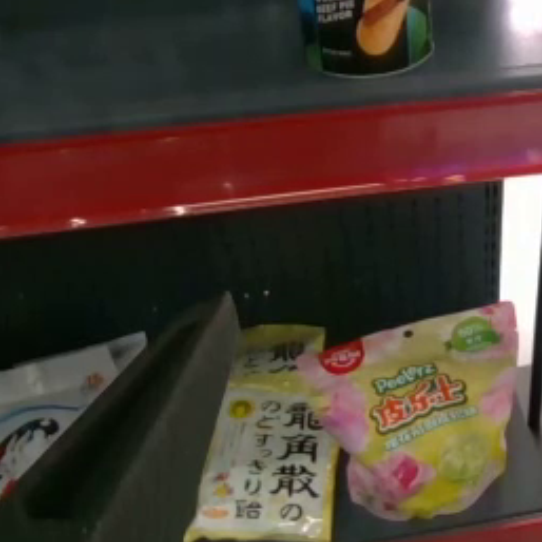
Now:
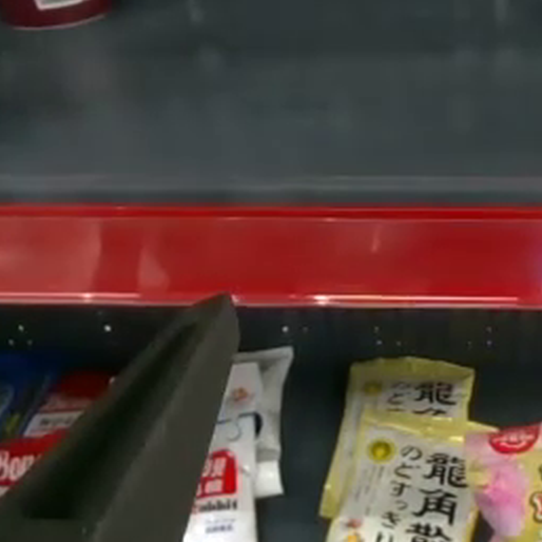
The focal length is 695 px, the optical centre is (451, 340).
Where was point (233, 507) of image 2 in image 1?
hidden
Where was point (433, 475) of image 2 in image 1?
[293, 423]
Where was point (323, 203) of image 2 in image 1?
[99, 131]
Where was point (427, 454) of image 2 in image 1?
[285, 405]
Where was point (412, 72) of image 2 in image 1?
[181, 28]
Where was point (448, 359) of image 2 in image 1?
[300, 322]
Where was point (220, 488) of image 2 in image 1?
hidden
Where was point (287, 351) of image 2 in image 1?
[140, 336]
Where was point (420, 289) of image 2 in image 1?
[197, 196]
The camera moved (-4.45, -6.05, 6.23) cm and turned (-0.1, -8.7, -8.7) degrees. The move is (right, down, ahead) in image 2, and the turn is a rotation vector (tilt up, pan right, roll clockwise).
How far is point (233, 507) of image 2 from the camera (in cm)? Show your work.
Same point in image 1: hidden, so can't triangulate
Estimated depth ≈ 61.4 cm
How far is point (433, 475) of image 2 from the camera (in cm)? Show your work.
Same point in image 1: (293, 423)
Lens distortion: small
Without the rotation = (293, 423) rotated by (0.1, 8.7, 8.7) degrees = (390, 403)
Disparity in y = 403 − 475 = -72 px
Pixels from centre = 403 − 340 = 63 px
Depth = (focal length × move down − pixels from centre × move ahead) / disparity = (695 × (-6.05) − 63 × 6.23) / (-72) = (-4204.75 − 392.49) / (-72) = -4597.24 / (-72) = 63.9 cm
